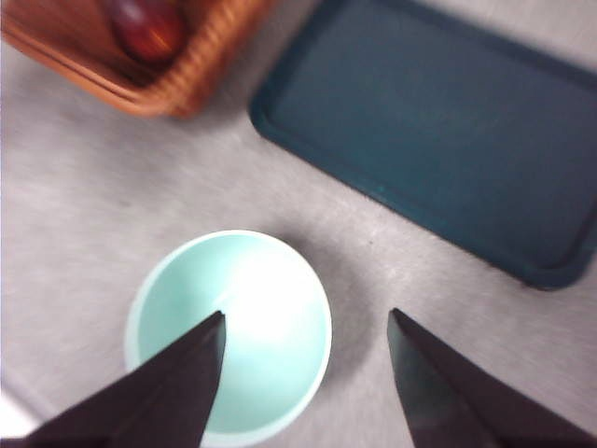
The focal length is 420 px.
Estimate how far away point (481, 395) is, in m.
0.077
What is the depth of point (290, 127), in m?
0.333
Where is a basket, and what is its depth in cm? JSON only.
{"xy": [177, 84], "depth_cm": 28.7}
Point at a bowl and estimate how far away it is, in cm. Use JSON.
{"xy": [234, 326], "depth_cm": 29.7}
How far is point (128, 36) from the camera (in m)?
0.321
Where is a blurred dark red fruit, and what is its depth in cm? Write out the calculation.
Position in the image: (148, 26)
Edge pixels: (117, 31), (187, 31)
Size in pixels = 187 − 117 = 70 px
True size ≈ 5.1 cm
Distance = focal length × true size ÷ size in pixels = 420 × 5.1 ÷ 70 = 30.6 cm
